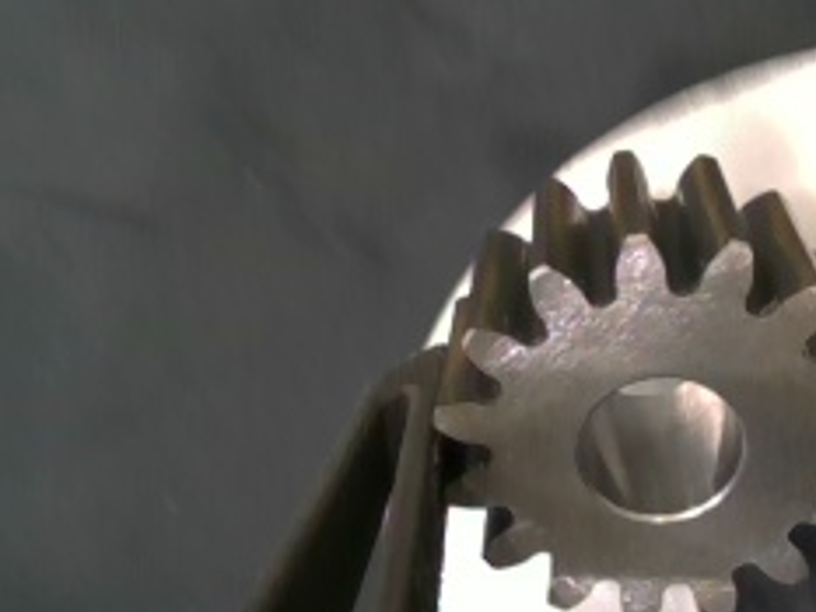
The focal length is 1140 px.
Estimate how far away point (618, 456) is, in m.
0.11
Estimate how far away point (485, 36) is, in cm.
15.8
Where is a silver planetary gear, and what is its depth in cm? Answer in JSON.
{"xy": [660, 361], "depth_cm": 10.1}
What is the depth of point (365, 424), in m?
0.11
